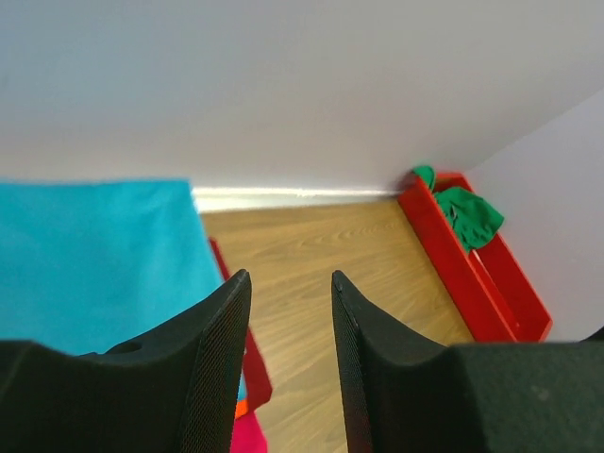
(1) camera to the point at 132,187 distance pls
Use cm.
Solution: 31.2 cm
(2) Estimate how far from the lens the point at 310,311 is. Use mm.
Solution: 504 mm
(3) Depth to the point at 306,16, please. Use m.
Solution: 0.299 m
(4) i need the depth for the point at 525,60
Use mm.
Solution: 532 mm
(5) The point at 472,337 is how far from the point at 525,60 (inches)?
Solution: 20.5 in
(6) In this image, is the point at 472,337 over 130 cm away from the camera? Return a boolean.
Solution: false
